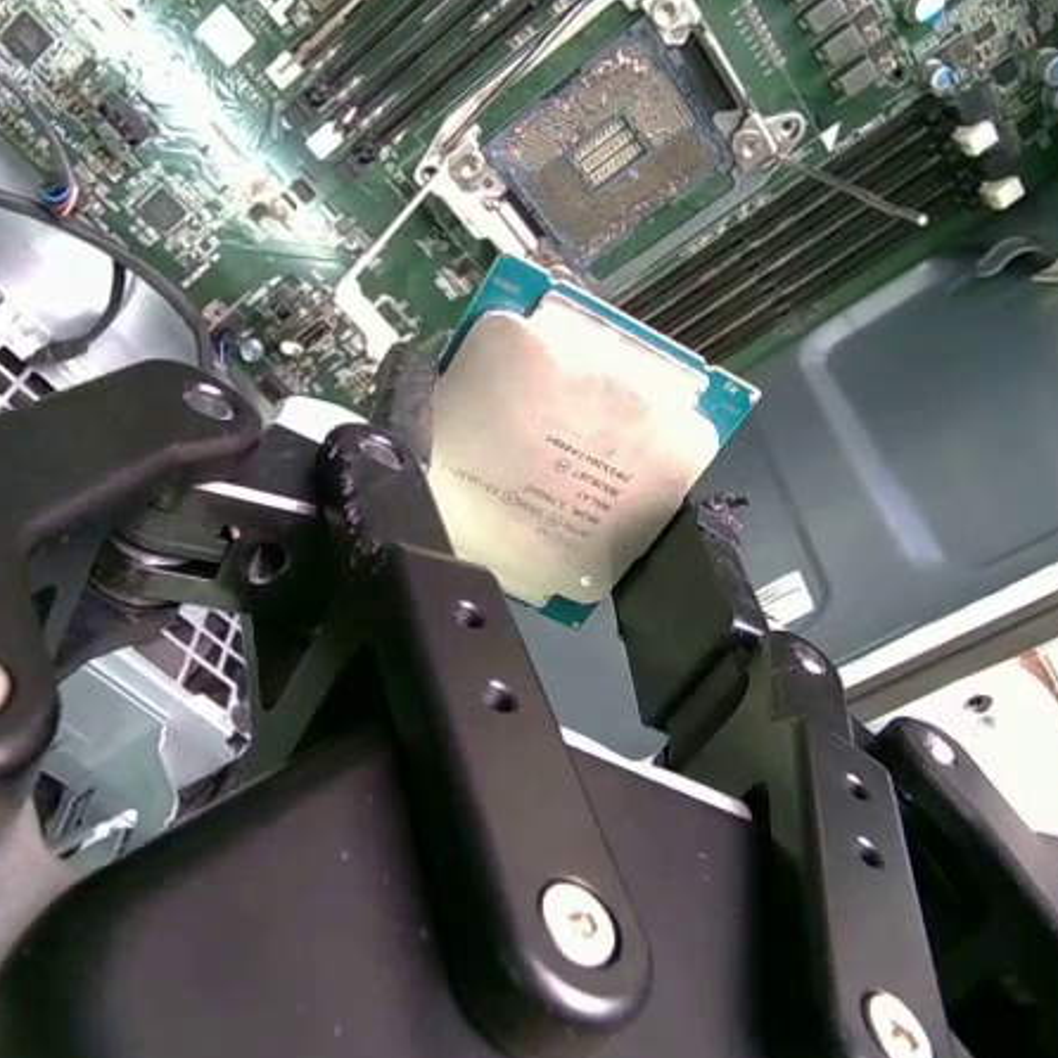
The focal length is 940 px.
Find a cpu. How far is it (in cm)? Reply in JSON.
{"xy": [582, 480], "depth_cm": 14.5}
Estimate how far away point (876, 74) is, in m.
0.269
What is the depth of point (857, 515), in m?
0.251
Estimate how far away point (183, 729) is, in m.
0.324
